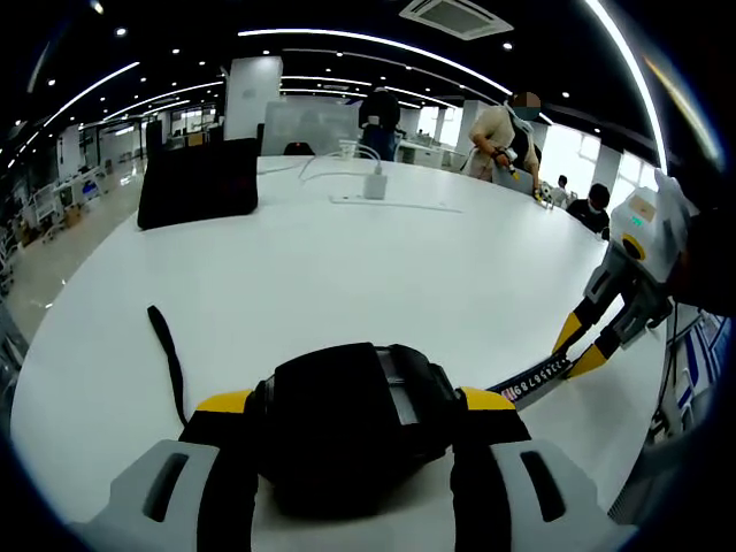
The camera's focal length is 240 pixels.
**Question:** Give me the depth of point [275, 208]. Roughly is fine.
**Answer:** Around 40 cm.

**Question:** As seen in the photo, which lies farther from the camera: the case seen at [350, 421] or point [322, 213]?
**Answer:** Point [322, 213].

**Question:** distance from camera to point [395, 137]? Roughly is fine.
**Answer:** Around 243 cm.

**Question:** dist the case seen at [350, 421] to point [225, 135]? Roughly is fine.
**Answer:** Around 539 cm.

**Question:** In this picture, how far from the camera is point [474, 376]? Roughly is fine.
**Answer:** Around 18 cm.

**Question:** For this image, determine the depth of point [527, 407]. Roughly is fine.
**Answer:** Around 15 cm.

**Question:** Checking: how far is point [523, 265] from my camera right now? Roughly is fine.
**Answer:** Around 37 cm.

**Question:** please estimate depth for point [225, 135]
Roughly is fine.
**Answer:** Around 365 cm.

